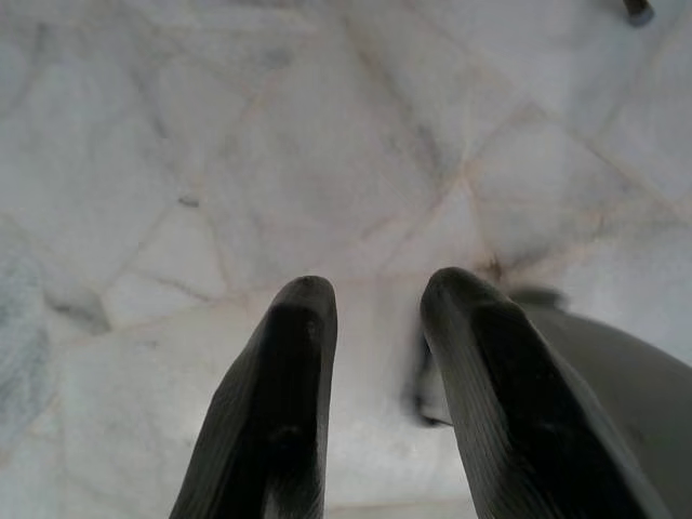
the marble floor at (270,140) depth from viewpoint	67.8cm
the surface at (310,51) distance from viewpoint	68.0cm
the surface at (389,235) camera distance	65.7cm
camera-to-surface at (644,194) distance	62.6cm
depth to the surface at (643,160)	62.9cm
